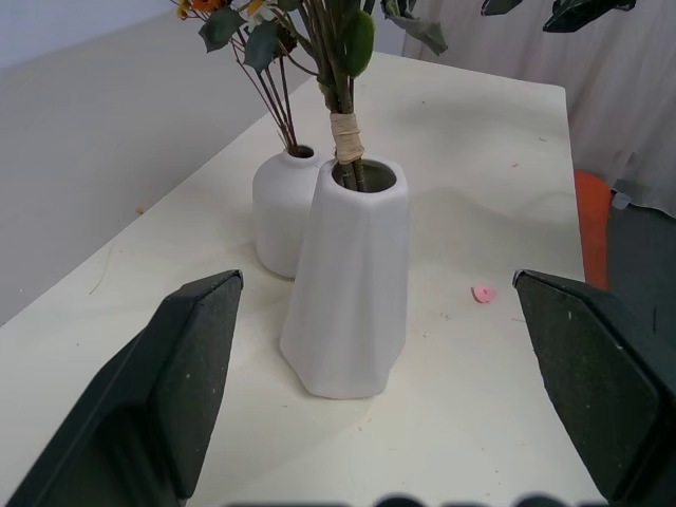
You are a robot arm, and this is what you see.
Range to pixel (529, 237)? Looks like 40.2 cm.
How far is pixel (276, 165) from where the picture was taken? Approximately 29.2 cm.
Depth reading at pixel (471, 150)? Around 52.4 cm.
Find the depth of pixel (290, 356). I'd say 26.2 cm.
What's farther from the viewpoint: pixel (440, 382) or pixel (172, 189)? That's pixel (172, 189).
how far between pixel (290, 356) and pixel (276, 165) About 13.1 cm, straight-line.
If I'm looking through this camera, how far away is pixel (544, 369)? That's 9.0 cm.
